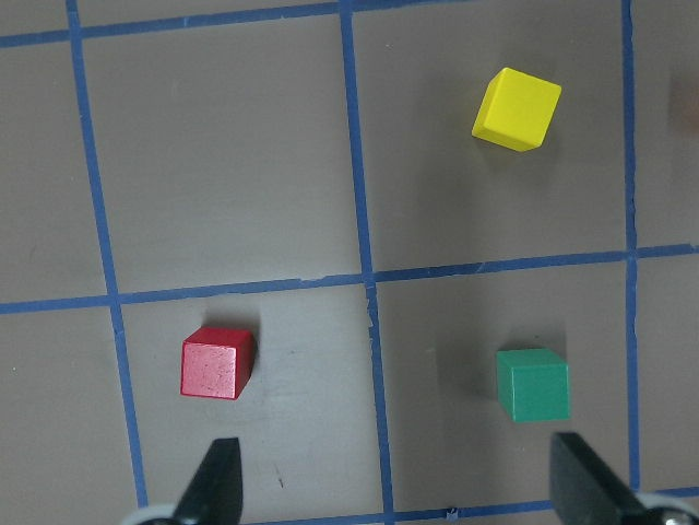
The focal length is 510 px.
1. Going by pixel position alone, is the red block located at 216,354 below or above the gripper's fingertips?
Above.
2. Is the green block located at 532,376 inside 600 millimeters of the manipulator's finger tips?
Yep.
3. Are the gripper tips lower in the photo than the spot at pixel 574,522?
Nope.
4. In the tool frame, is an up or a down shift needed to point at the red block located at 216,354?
Down.
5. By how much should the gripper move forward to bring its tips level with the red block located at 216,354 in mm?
About 260 millimeters.
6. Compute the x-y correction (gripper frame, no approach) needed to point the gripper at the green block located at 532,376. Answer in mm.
Right: 137 millimeters / down: 67 millimeters.
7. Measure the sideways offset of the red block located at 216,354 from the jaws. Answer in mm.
Left: 128 millimeters.
